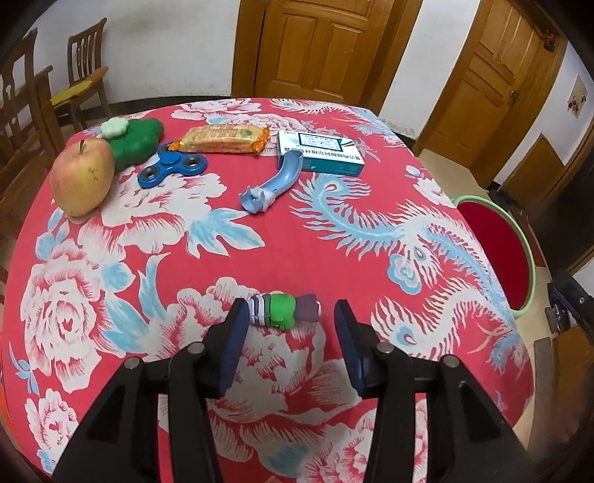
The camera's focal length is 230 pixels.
| closest between the table at x=334, y=237 and the spot at x=177, y=322 | The spot at x=177, y=322 |
| closest between the wrapper at x=222, y=139 and the spot at x=293, y=368 | The spot at x=293, y=368 |
| closest between the spot at x=313, y=414 and the spot at x=152, y=383 | The spot at x=152, y=383 |
| closest between the spot at x=431, y=107 and the spot at x=188, y=376 | The spot at x=188, y=376 |
